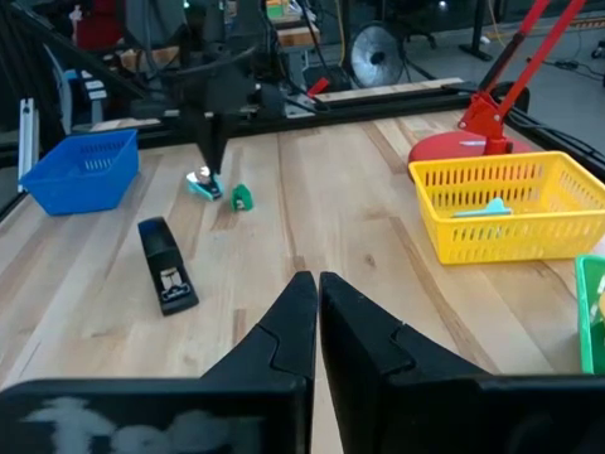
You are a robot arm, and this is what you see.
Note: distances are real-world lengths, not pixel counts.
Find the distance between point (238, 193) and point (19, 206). 0.324 m
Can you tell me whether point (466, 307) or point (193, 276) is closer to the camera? Point (466, 307)
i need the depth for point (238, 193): 0.489 m
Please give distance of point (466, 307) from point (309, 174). 0.285 m
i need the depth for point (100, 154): 0.607 m
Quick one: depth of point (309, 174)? 0.552 m
